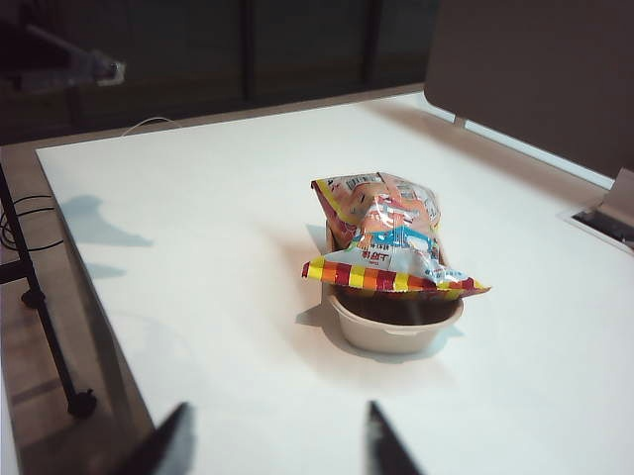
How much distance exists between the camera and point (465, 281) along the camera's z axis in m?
0.354

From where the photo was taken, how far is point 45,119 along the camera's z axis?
255.1 centimetres

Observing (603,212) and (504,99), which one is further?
(504,99)

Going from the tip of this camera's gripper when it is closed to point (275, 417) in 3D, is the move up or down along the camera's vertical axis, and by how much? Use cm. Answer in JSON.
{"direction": "down", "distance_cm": 9.3}

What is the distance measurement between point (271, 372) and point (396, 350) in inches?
4.07

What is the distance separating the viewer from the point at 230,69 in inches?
118.46

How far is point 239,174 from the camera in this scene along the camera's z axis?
2.109 feet

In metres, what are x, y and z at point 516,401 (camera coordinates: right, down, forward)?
(0.151, 0.129, 0.352)

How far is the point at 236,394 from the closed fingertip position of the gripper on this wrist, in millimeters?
263

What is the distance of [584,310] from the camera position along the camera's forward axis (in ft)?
1.480

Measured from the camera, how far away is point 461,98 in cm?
85.3

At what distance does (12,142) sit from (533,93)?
272.1 cm

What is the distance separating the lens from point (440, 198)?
2.061ft

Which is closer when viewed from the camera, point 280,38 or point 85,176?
point 85,176

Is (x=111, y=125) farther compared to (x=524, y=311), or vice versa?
(x=111, y=125)

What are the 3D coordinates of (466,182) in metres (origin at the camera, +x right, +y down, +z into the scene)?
(0.215, -0.081, 0.678)

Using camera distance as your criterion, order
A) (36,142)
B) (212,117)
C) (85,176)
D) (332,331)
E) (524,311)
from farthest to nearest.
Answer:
1. (212,117)
2. (36,142)
3. (85,176)
4. (524,311)
5. (332,331)

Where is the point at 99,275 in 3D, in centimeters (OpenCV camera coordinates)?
(-21.7, 3.9, 44.1)

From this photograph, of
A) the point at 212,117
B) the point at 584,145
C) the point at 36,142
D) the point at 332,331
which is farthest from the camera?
the point at 212,117

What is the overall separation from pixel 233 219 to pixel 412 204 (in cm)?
24.7

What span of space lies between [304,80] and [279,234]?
304.2 centimetres

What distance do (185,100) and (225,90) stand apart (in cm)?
27.6

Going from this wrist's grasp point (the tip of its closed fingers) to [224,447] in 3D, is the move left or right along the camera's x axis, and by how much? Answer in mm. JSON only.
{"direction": "left", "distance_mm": 57}

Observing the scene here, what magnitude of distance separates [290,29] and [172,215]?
2.891 metres

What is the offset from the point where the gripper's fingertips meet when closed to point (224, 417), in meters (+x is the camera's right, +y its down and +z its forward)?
(-0.061, 0.092, 0.227)

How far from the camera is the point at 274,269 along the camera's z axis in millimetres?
467

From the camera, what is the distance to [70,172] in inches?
24.09
